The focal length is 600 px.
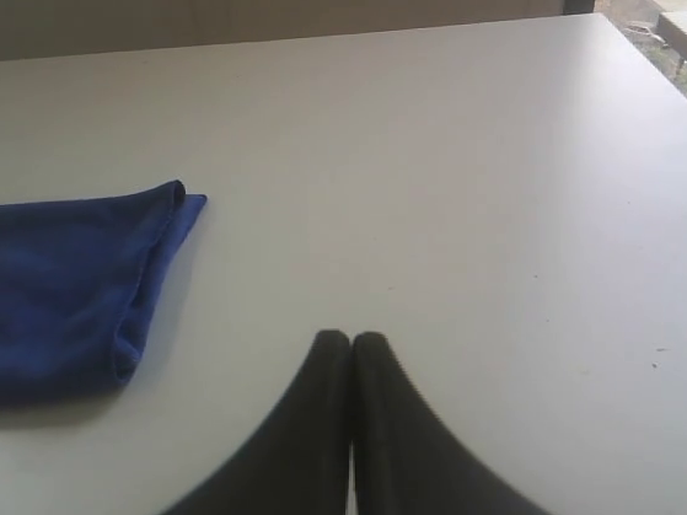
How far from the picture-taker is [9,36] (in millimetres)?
760

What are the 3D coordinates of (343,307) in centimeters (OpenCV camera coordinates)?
(0.0, 3.0, 36.5)

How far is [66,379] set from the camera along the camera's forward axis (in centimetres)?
32.3

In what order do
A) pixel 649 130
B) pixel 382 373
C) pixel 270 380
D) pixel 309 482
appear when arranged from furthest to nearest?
1. pixel 649 130
2. pixel 270 380
3. pixel 382 373
4. pixel 309 482

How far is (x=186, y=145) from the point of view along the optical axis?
1.727 ft

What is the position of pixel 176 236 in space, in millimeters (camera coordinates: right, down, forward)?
(-114, -14, 416)

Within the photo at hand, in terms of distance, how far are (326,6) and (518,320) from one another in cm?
59.0

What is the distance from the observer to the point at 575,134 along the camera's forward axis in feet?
1.629

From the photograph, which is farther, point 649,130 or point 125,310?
point 649,130

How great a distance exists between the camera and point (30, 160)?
0.524m

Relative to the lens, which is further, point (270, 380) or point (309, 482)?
point (270, 380)

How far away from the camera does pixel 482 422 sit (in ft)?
0.978

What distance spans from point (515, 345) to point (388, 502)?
0.280 metres

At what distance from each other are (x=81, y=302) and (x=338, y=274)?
155mm

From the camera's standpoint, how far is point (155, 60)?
0.686 meters

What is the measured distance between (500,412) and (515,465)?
0.028m

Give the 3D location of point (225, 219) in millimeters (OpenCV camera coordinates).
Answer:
(-86, -28, 442)

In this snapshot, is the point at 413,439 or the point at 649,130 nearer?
the point at 413,439

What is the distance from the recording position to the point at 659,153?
466 mm

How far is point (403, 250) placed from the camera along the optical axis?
0.401 meters

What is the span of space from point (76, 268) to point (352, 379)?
34.0 centimetres

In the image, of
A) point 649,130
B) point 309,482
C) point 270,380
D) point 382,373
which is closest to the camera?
point 309,482

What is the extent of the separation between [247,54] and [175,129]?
177mm
